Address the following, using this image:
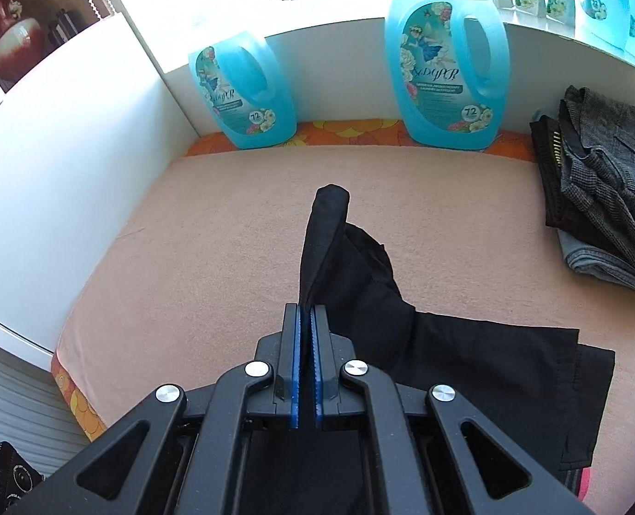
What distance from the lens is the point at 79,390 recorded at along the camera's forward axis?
0.920ft

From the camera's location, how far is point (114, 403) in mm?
257

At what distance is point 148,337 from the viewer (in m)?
0.304

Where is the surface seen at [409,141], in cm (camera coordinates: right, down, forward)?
(14.0, -17.0, 38.3)

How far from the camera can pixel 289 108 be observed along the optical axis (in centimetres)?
43.2

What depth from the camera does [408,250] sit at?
0.282m

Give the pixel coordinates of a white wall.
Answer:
(45, 157)

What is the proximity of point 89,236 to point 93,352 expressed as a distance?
8.17 inches

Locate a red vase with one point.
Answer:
(6, 42)

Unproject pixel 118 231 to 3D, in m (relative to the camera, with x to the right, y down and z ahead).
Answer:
(-0.390, -0.046, 0.458)

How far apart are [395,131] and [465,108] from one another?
5.09 inches

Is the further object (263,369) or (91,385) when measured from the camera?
(91,385)

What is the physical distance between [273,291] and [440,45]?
1.137ft

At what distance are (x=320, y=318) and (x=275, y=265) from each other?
213 mm

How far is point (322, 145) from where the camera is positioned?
43.1 centimetres

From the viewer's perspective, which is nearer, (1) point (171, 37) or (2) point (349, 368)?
(2) point (349, 368)

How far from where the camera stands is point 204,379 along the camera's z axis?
25.6 cm

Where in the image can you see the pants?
(345, 263)

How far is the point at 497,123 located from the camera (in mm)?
301

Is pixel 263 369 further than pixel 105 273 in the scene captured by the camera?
No
